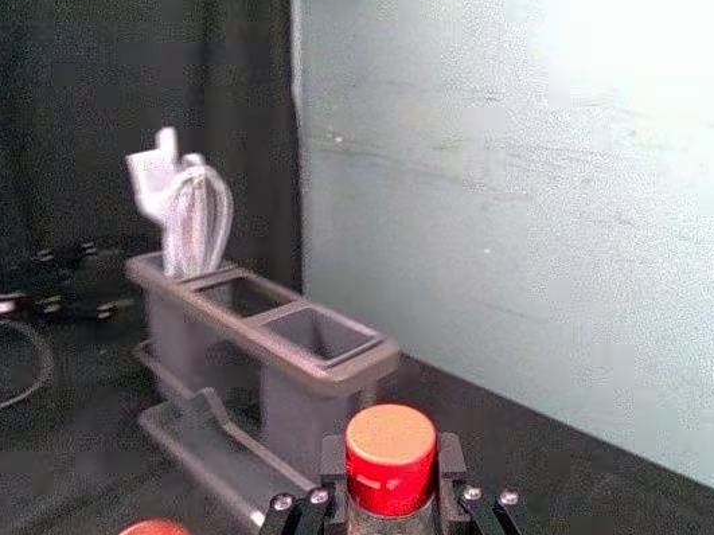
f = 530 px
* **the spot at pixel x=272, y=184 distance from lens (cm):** 104
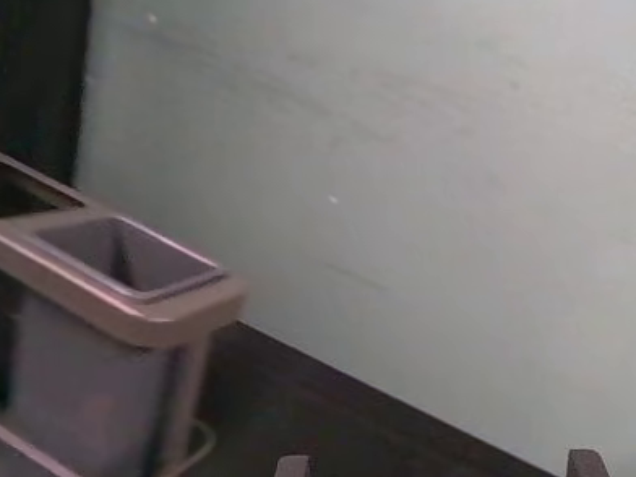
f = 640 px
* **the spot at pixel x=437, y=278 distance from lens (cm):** 80
